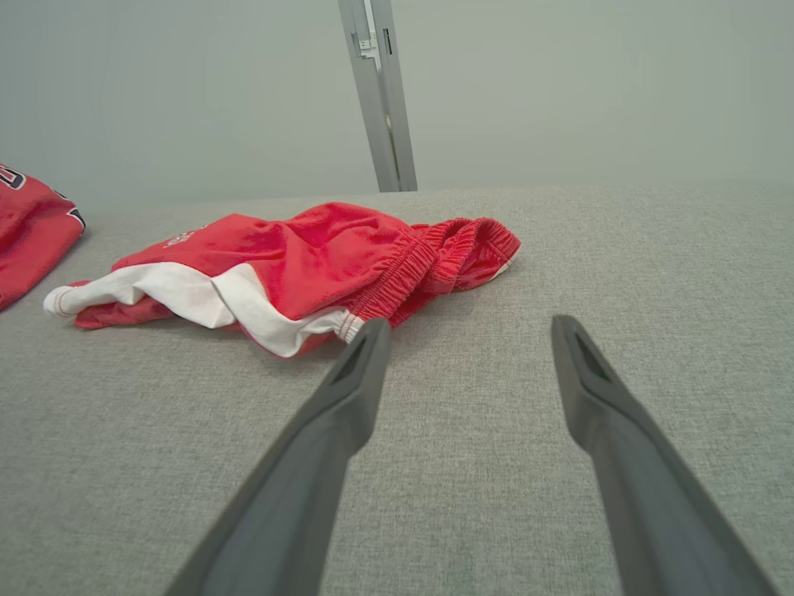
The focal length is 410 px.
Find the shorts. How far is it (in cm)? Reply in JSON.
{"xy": [299, 257], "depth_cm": 23.9}
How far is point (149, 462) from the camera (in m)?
0.194
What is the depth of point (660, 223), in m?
0.337
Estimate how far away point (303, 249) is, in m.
0.249
